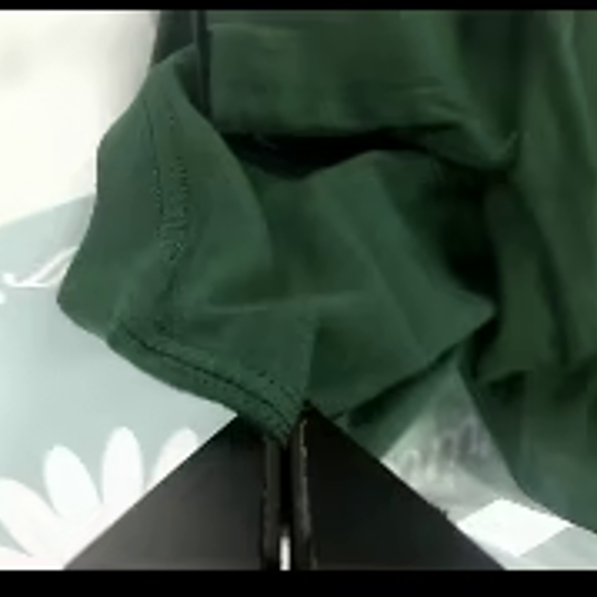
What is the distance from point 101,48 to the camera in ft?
0.860

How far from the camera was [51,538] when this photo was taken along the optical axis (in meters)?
0.253

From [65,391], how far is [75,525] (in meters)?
0.043

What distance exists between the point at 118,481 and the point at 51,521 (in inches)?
0.93

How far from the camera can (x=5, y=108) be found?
250mm

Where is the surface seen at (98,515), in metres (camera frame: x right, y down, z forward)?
(-0.065, 0.070, 0.259)

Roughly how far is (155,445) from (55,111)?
0.372 feet

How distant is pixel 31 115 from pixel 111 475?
118mm

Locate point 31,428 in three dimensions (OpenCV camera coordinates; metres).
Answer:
(-0.084, 0.041, 0.252)

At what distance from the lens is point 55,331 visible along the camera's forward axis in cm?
25.5

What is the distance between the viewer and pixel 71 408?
0.257 m

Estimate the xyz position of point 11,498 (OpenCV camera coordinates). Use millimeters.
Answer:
(-89, 63, 249)

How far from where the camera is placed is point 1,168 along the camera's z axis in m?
0.249

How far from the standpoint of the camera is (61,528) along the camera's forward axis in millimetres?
255

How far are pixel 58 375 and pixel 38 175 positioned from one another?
6.4 centimetres

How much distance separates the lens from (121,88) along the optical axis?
26.4 cm

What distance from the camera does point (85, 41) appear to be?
10.24 inches

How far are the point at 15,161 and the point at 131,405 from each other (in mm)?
86
